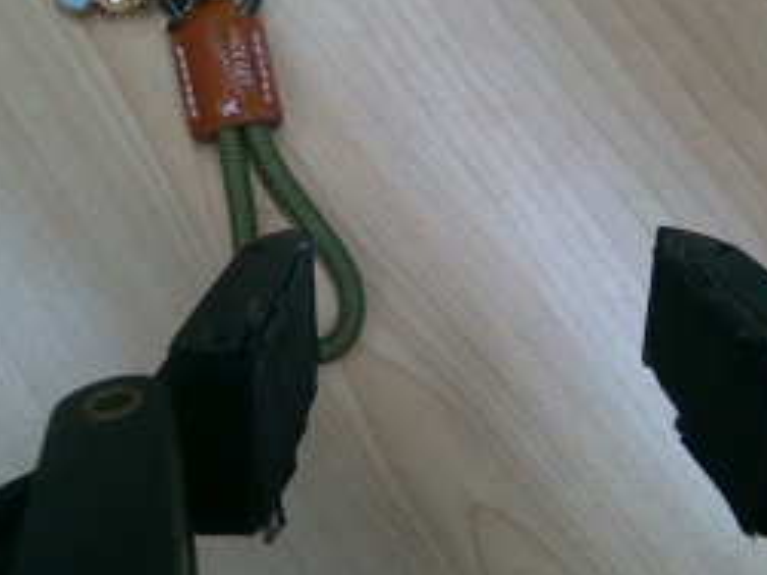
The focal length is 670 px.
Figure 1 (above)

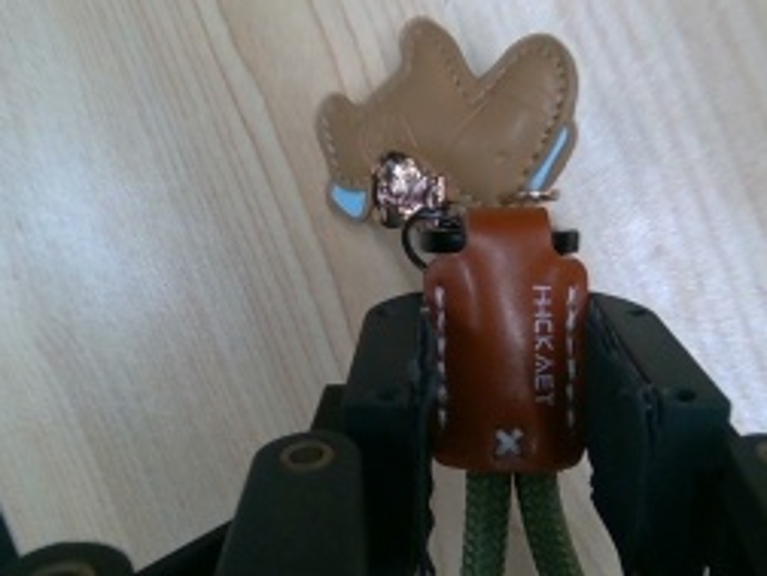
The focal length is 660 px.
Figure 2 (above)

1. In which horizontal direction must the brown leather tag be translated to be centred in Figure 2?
Left
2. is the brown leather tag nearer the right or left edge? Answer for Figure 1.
Left
